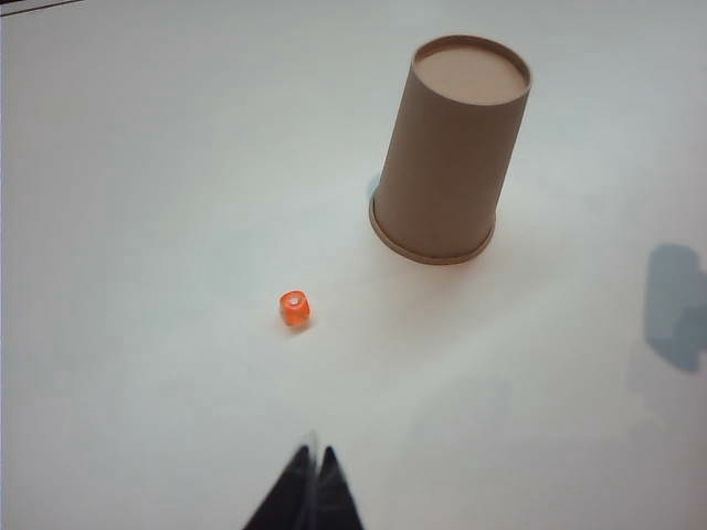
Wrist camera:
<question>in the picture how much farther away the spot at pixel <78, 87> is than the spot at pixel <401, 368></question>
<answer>Roughly 10.2 cm.</answer>
